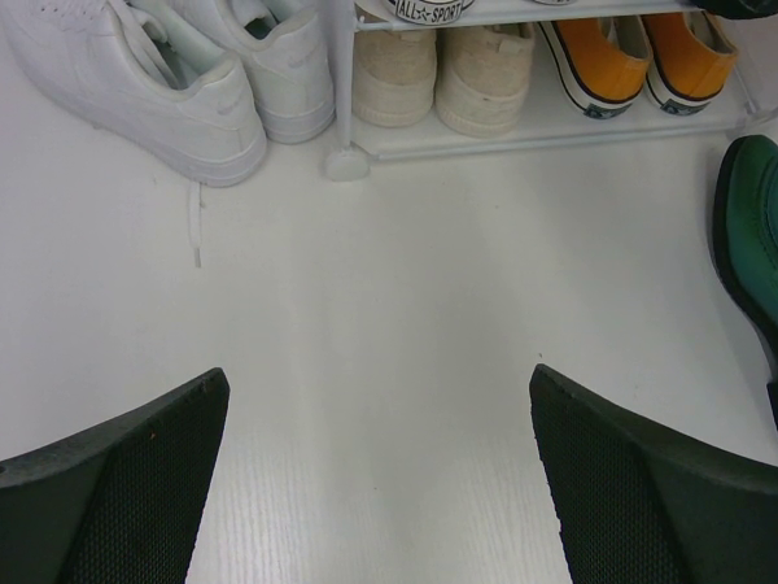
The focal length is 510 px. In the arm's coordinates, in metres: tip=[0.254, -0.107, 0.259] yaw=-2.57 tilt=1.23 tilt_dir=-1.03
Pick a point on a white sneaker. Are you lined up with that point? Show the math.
White sneaker: pixel (276, 35)
Spot straight below the gripper: (352, 449)
Offset right in the image ≈ -0.061 m
Offset up in the image ≈ 0.277 m
Image right, in the arm's axes = (cos(yaw), sin(yaw)) = (cos(-2.57), sin(-2.57)) = (-0.841, -0.541)
Image up, in the arm's axes = (-sin(yaw), cos(yaw)) = (0.541, -0.841)
Move = offset right × image right + offset up × image up = -0.061 × (-0.841, -0.541) + 0.277 × (0.541, -0.841) = (0.201, -0.200) m
Goal = tip + move = (0.254, -0.107) + (0.201, -0.200) = (0.455, -0.307) m
Distance to move = √(0.201² + (-0.200)²) = 0.284 m
Lined up (within 0.02 m)? 0.284 ≥ 0.02, so no
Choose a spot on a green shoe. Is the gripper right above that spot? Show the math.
Green shoe: pixel (752, 187)
Spot straight below the gripper: (352, 449)
Offset right in the image ≈ 0.336 m
Offset up in the image ≈ 0.211 m
Image right, in the arm's axes = (cos(yaw), sin(yaw)) = (cos(-2.57), sin(-2.57)) = (-0.841, -0.541)
Image up, in the arm's axes = (-sin(yaw), cos(yaw)) = (0.541, -0.841)
Move = offset right × image right + offset up × image up = 0.336 × (-0.841, -0.541) + 0.211 × (0.541, -0.841) = (-0.168, -0.359) m
Goal = tip + move = (0.254, -0.107) + (-0.168, -0.359) = (0.086, -0.466) m
Distance to move = √((-0.168)² + (-0.359)²) = 0.396 m
Lined up (within 0.02 m)? 0.396 ≥ 0.02, so no
